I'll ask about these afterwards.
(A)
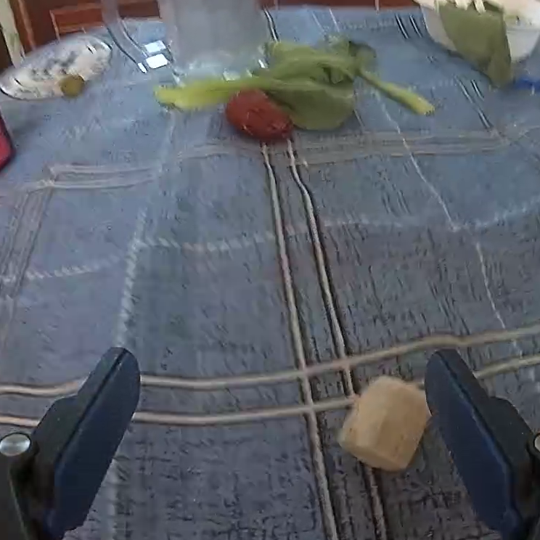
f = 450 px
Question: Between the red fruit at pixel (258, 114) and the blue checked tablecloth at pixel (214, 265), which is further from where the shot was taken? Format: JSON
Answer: {"result": "red fruit"}

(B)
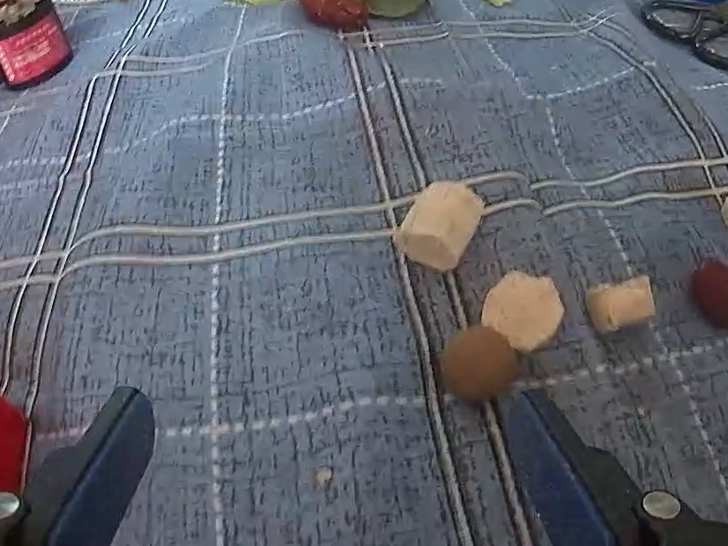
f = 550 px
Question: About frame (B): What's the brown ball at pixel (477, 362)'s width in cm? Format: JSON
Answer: {"result_cm": 2.2}

